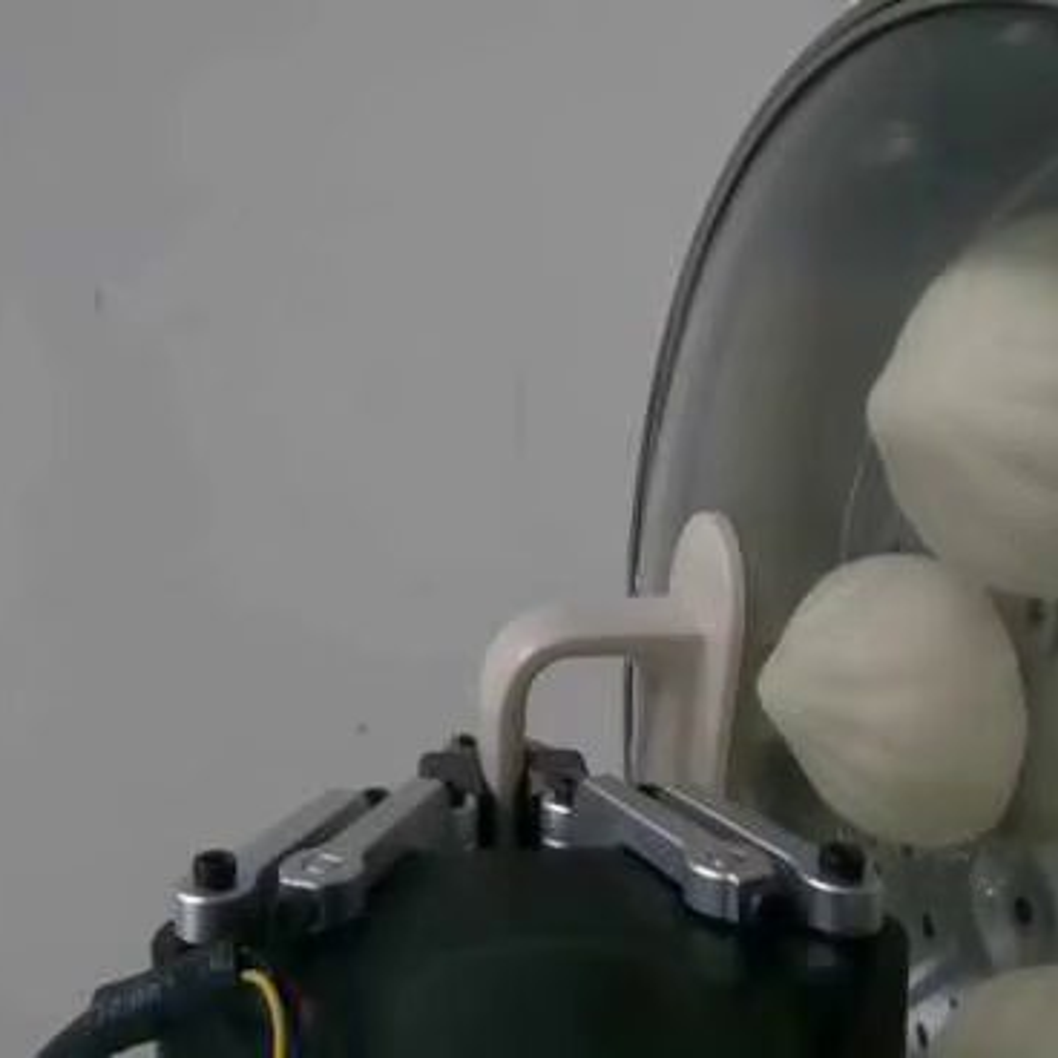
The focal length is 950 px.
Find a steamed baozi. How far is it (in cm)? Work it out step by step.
Position in the image: (889, 682)
Endpoints: (825, 576), (988, 827)
Size in pixels = √((988 − 825)² + (827 − 576)²) = 299 px
Physical size ≈ 7.3 cm
Distance from the camera = focal length × physical size ÷ size in pixels = 950 × 7.3 ÷ 299 = 23.2 cm
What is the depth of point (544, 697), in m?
0.52
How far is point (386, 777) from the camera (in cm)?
51.7
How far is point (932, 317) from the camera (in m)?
0.19
